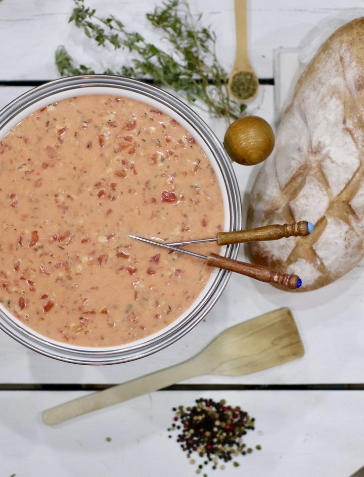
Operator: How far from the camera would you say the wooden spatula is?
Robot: 0.86 m
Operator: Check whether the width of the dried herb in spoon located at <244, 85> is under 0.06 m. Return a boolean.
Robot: true
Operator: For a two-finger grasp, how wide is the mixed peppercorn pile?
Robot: 0.09 m
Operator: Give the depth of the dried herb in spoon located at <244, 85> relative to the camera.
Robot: 0.84 m
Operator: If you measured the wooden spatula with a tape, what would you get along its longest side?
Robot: 0.30 m
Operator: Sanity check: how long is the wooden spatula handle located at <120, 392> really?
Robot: 0.18 m
